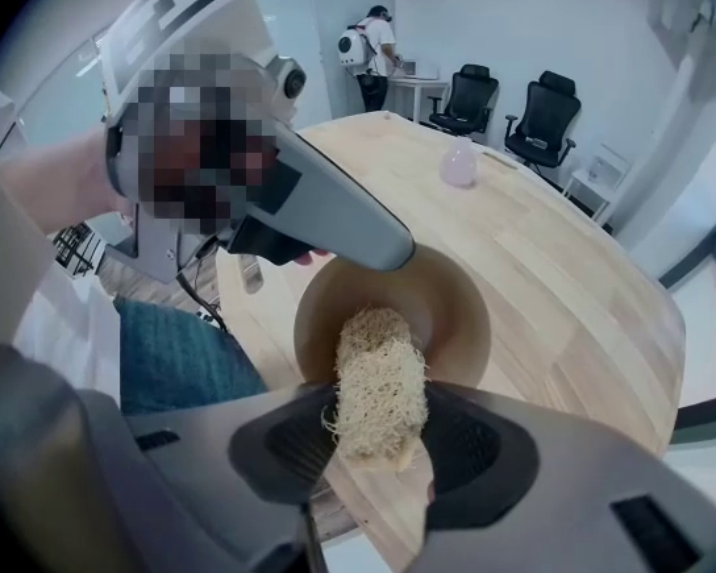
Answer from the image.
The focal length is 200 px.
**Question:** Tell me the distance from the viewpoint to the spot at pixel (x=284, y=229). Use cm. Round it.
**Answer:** 8 cm.

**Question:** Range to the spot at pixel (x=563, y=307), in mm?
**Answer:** 194 mm.

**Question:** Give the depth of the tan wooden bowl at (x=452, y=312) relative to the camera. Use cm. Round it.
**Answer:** 12 cm.

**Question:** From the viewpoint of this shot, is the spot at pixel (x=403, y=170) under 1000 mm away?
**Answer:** Yep.

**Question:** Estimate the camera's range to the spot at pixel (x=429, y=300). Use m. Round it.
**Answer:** 0.13 m.

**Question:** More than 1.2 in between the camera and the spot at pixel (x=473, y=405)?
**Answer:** Yep.

